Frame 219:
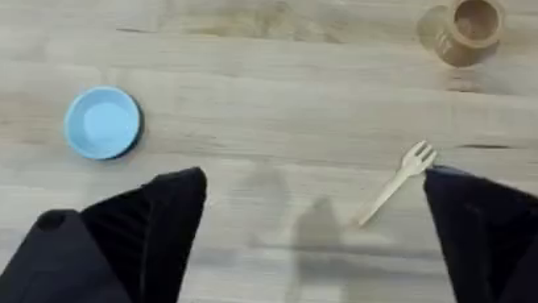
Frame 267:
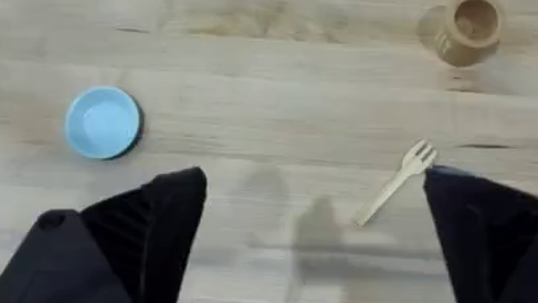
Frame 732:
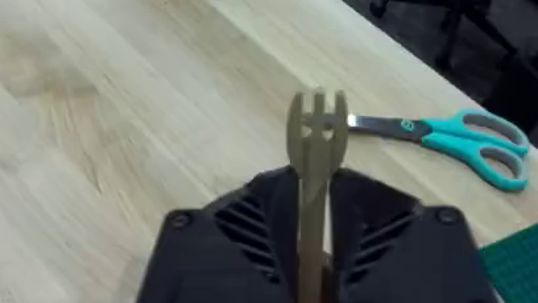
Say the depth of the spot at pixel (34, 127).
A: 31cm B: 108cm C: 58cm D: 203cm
A

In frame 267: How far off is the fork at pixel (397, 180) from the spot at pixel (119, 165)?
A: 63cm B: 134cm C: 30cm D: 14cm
C

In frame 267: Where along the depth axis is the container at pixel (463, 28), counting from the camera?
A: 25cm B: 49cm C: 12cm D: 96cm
B

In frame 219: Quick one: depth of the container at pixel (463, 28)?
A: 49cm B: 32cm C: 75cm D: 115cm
A

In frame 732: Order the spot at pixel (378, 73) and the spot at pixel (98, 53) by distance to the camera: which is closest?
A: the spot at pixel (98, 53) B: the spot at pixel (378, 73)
A

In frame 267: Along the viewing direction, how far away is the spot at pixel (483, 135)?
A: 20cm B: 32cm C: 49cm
C

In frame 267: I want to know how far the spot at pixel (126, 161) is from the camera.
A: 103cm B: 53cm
B

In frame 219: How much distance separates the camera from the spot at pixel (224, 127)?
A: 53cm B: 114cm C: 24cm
A

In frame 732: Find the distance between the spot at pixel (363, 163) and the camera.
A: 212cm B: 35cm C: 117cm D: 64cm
B

